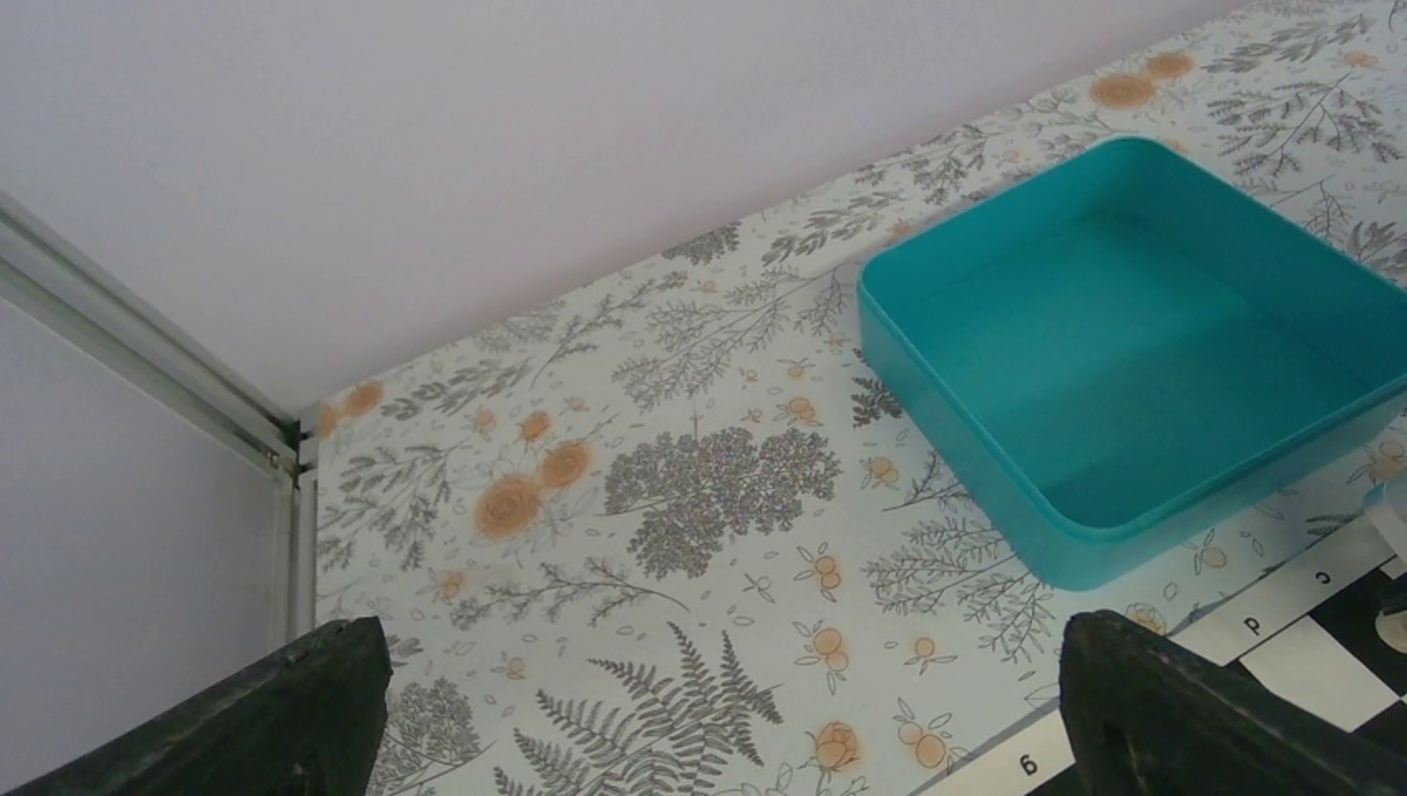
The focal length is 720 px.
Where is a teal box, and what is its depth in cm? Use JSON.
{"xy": [1145, 357], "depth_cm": 37.1}
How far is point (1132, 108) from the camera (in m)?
0.483
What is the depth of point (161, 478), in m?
0.410
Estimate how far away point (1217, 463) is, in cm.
33.2
